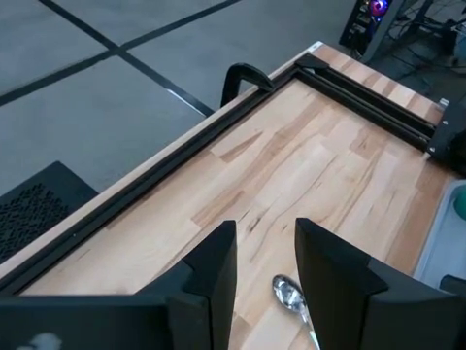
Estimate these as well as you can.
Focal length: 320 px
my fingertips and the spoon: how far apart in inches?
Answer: 12.5 inches
